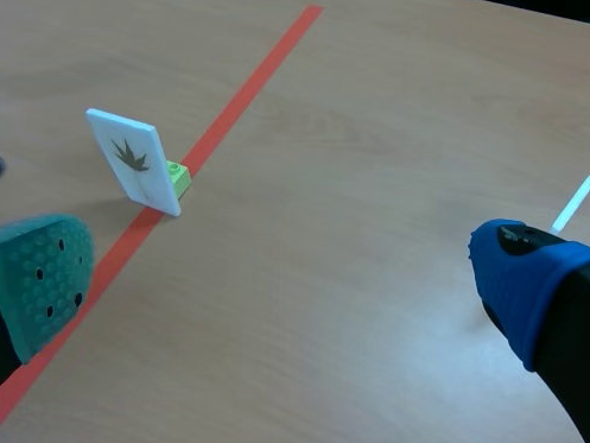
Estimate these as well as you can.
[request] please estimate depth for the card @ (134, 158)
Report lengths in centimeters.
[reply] 35.4cm.
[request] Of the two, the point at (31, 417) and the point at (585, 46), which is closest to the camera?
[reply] The point at (31, 417).
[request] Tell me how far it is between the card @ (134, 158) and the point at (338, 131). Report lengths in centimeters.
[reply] 19.5cm.
